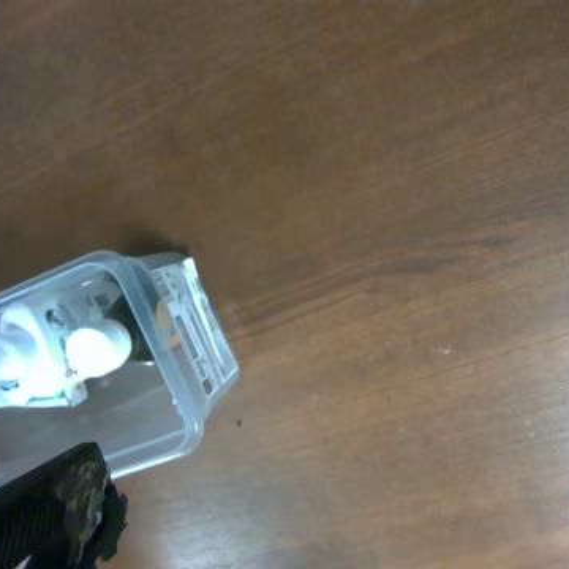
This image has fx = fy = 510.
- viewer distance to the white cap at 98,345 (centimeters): 29
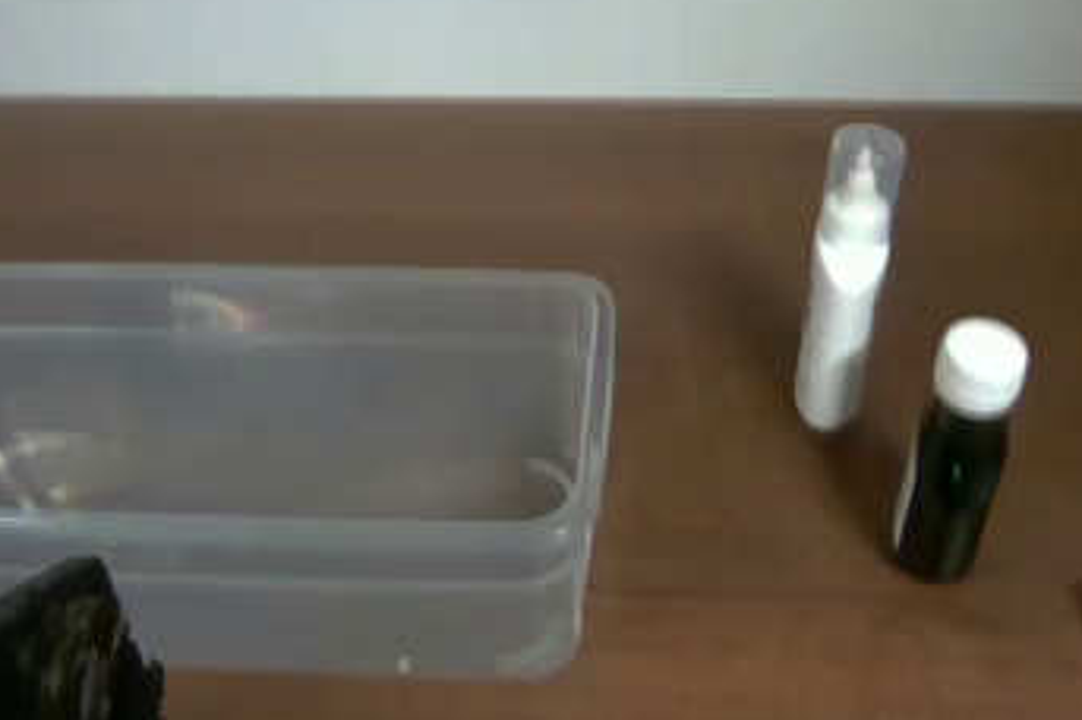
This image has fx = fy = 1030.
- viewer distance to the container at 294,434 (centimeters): 48
